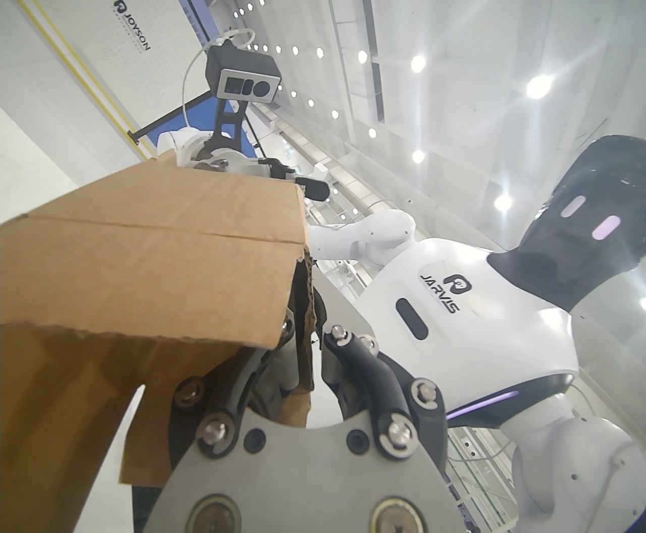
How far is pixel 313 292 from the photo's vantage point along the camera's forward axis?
0.115 m

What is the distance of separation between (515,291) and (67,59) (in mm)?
3159

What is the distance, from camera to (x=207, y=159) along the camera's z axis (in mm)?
293

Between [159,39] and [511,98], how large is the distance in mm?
4140

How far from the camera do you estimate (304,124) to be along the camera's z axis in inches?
273.05

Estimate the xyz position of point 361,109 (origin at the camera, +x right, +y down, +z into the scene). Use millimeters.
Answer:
(1158, -3522, 5158)

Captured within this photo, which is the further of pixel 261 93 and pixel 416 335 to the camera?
pixel 416 335

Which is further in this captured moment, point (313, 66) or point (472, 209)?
point (313, 66)

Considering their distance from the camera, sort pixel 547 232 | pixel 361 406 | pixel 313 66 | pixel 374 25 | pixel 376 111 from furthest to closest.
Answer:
1. pixel 313 66
2. pixel 376 111
3. pixel 374 25
4. pixel 547 232
5. pixel 361 406

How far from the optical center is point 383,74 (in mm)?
4218

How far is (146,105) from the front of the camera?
7.116 feet

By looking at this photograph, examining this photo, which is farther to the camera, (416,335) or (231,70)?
(416,335)

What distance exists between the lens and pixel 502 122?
3.216m

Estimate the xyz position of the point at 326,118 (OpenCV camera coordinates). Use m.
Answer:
(0.480, -4.030, 6.287)

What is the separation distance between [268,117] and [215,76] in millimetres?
8039

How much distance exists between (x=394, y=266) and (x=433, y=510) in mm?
392

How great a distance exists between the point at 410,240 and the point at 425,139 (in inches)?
191.13

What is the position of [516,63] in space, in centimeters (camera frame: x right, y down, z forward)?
(259.1, -259.4, 270.3)

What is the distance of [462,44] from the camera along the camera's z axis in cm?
304.4

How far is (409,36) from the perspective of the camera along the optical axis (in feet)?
11.510

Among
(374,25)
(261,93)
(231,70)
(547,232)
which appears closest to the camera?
(231,70)

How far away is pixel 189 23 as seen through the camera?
186.0cm

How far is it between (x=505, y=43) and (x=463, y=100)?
848 mm
